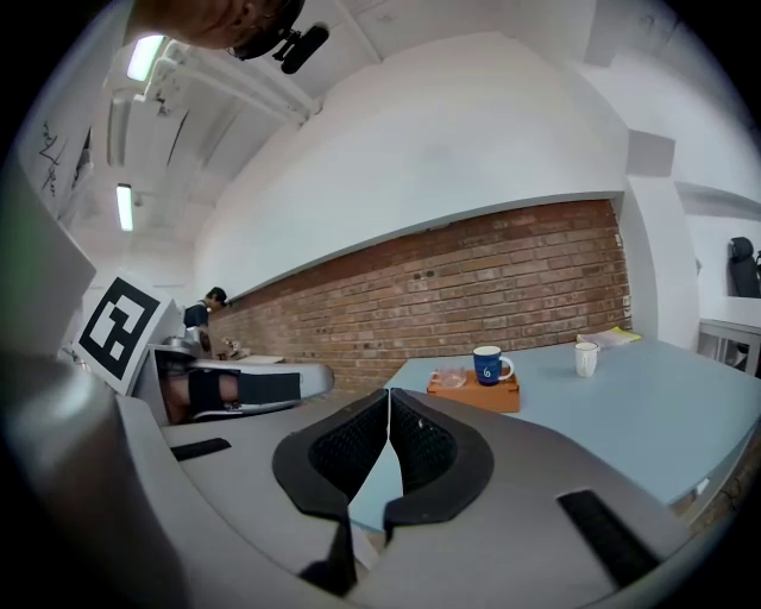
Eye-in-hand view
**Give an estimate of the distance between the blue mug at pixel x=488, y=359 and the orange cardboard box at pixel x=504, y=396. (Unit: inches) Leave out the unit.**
4

